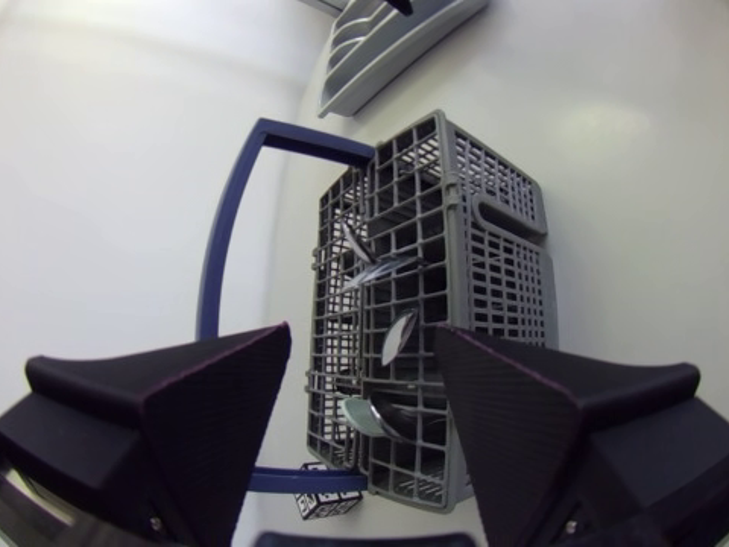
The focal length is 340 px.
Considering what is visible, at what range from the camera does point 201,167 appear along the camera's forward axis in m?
0.720

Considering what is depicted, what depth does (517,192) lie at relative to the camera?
0.218 meters

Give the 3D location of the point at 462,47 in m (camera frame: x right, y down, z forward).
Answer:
(0.120, -0.271, 0.341)

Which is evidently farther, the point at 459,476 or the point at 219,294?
the point at 219,294

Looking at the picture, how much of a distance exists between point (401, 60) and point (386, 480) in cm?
47.8

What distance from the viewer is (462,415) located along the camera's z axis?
0.290 ft

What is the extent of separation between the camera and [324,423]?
0.231m

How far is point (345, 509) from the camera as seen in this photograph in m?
0.367

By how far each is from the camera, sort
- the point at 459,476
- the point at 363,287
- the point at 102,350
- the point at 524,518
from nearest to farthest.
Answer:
the point at 524,518
the point at 459,476
the point at 363,287
the point at 102,350

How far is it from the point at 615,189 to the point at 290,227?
2.013 feet

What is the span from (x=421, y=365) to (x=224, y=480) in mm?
114

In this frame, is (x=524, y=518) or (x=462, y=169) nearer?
(x=524, y=518)

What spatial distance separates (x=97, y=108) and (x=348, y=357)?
0.844 meters

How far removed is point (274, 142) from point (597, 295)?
0.235 metres

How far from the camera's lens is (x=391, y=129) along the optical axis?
0.444 meters

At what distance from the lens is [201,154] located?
0.724 m

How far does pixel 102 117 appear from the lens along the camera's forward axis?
0.578 meters

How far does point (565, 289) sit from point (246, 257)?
67.5cm

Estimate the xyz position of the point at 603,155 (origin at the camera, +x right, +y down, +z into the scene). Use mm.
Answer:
(176, -83, 198)

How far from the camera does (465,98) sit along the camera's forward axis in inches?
12.99

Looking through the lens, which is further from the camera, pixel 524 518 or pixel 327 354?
pixel 327 354

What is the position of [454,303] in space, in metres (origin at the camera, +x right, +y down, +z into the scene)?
(0.041, 0.014, 0.153)

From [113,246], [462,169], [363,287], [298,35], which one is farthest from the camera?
[298,35]
